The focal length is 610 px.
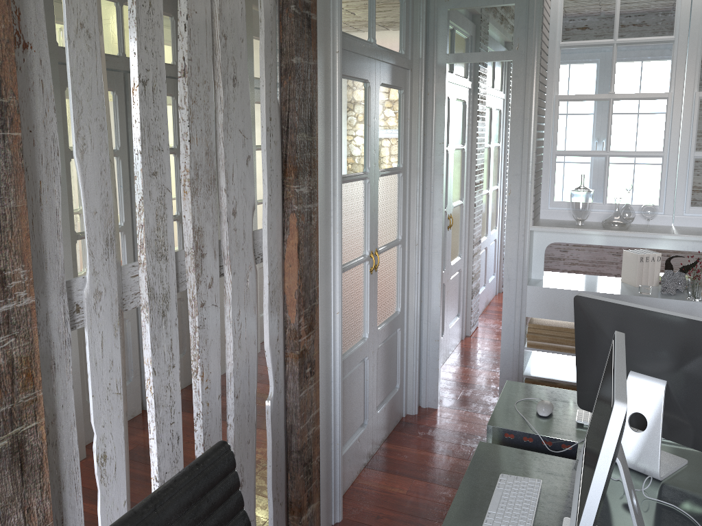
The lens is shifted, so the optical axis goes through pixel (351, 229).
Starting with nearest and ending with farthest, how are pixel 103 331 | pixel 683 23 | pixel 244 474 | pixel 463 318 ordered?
pixel 103 331 < pixel 244 474 < pixel 683 23 < pixel 463 318

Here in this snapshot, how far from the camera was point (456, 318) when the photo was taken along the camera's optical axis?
497 centimetres

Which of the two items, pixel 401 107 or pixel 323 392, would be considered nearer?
pixel 323 392

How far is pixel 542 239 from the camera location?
363cm

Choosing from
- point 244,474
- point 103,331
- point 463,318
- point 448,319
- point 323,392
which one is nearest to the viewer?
point 103,331

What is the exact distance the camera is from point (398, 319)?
3.54 meters

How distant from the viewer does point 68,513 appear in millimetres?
1391

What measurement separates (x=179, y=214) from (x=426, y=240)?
1.63 meters

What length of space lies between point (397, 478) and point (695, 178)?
7.63 feet

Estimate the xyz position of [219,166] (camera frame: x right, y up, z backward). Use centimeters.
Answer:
(-40, 19, -186)

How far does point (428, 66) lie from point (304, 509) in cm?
244

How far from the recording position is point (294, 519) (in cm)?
242

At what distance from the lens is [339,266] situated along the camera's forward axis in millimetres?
2550

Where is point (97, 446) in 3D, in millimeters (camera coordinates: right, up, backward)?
(-611, -523, -1461)

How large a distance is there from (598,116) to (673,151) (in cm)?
45

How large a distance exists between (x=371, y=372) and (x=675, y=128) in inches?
85.3

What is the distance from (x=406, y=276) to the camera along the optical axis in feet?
11.8

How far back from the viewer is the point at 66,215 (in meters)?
3.05

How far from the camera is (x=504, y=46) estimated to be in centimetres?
342

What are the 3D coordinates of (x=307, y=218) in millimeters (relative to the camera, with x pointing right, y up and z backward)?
(-165, 42, -2303)

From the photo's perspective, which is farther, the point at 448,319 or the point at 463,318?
the point at 463,318

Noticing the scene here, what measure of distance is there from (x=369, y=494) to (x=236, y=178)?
182 centimetres

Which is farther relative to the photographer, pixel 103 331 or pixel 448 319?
pixel 448 319
